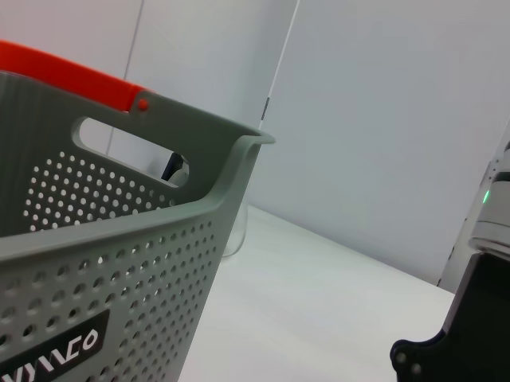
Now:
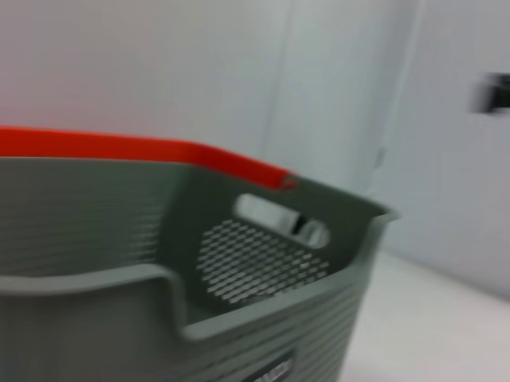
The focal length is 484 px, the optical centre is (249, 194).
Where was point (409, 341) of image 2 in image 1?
[285, 300]
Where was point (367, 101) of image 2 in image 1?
[253, 42]
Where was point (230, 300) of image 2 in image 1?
hidden
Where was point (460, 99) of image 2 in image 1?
[348, 48]
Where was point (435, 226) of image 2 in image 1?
[318, 183]
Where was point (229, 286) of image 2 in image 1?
hidden
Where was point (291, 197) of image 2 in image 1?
[145, 122]
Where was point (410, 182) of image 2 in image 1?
[295, 136]
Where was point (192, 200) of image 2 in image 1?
[14, 124]
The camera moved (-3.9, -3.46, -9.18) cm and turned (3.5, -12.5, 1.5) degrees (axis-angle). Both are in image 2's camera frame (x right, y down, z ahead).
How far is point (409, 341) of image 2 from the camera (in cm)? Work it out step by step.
Match in image 1: (285, 300)
Lens distortion: small
Corrected for the turn = (285, 300) rotated by (-3.5, 12.5, -1.5) degrees = (400, 334)
Parallax in x = 400 − 409 = -9 px, too small to triangulate
Estimated depth ≈ 60.4 cm
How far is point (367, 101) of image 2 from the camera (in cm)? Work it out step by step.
Match in image 1: (253, 42)
Lens distortion: small
Corrected for the turn = (253, 42) rotated by (-3.5, 12.5, -1.5) degrees = (356, 69)
Parallax in y = 69 − 101 = -32 px
Pixels from centre = 69 − 194 = -125 px
Depth = (focal length × move down − pixels from centre × move ahead) ÷ parallax = (484 × (-3.46) − (-125) × (-9.18)) ÷ (-32) = (-1674.64 − 1147.5) ÷ (-32) = -2822.14 ÷ (-32) = 88.2 cm
